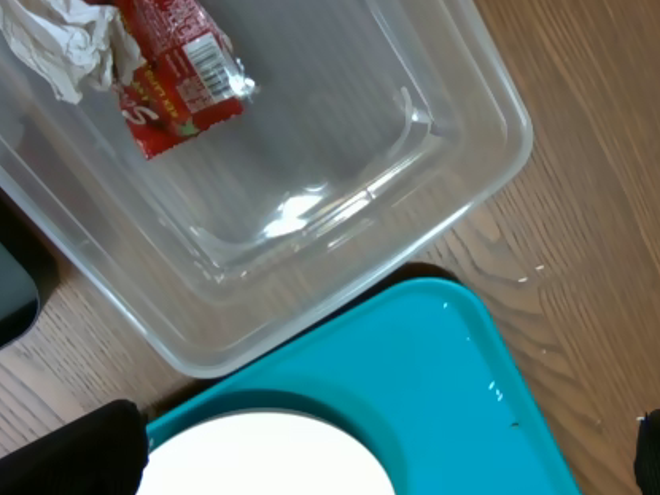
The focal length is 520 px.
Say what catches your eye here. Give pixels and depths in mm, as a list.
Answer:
- red wrapper [163,54]: 266 mm

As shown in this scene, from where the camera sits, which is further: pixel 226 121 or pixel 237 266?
pixel 237 266

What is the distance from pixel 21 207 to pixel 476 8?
279 mm

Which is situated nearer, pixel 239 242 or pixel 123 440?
pixel 123 440

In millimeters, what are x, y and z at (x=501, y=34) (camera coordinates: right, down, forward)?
(105, -130, 304)

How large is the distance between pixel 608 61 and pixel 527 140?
7.5 cm

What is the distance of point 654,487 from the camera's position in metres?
0.083

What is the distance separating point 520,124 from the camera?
31.2 centimetres

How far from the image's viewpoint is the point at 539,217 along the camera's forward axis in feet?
1.095

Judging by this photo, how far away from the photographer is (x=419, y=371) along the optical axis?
0.352 metres

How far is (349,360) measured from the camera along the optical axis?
0.344 m

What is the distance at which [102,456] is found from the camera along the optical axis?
8.7cm

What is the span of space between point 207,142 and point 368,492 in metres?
0.254

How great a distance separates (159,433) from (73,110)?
0.650 feet

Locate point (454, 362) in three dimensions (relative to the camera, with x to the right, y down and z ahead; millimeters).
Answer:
(87, 80, 353)

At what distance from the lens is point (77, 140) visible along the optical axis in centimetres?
29.6

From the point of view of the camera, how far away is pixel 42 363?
330mm
